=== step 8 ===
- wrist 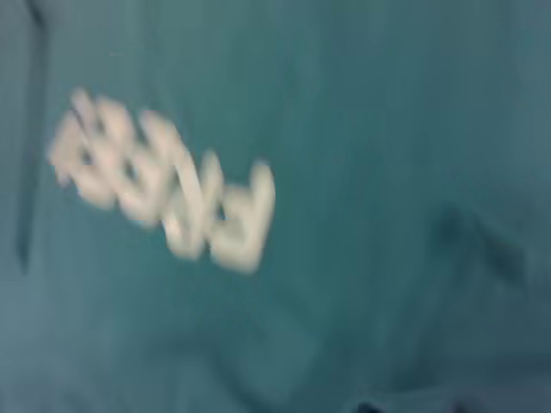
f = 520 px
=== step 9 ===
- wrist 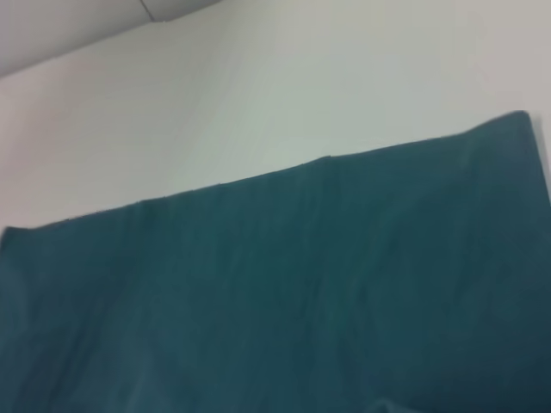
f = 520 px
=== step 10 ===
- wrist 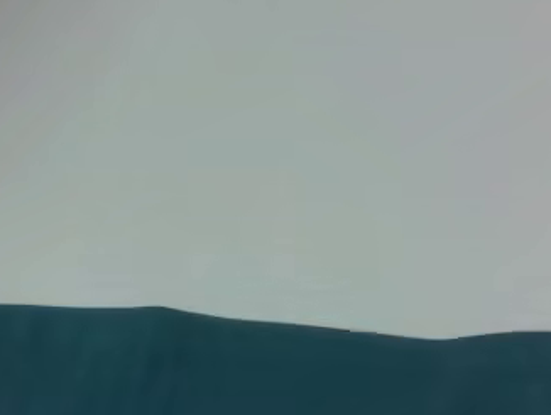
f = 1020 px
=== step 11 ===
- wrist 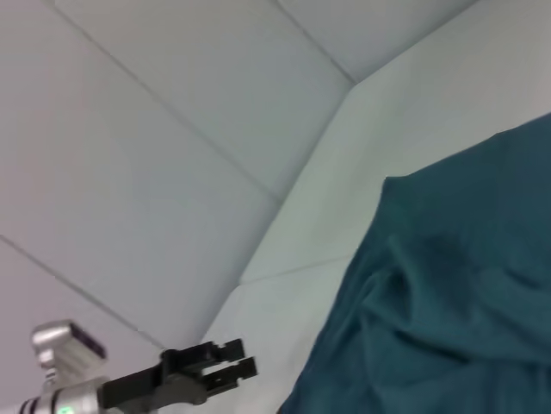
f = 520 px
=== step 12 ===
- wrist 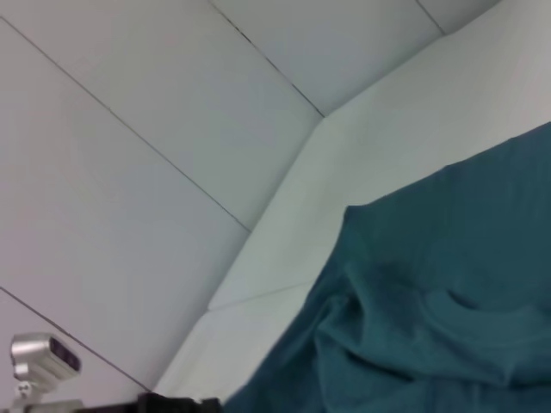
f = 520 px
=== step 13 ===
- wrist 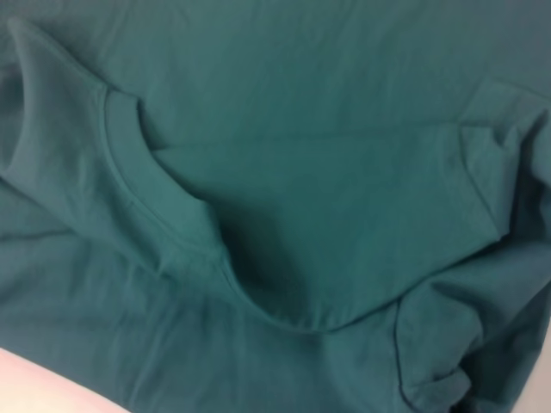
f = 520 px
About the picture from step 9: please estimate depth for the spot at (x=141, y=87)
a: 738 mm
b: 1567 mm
a

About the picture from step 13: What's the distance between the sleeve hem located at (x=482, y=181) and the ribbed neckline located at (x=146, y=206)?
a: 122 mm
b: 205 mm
b

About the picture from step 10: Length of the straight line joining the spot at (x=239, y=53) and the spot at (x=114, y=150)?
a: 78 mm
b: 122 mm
b

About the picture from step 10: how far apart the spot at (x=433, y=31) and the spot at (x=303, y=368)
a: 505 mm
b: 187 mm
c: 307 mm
c

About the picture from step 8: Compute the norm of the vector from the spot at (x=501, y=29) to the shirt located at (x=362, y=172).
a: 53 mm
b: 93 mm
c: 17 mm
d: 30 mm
b

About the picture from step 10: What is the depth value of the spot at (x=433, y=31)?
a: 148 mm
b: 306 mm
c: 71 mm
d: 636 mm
d

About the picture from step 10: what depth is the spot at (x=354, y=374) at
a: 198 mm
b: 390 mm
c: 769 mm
b

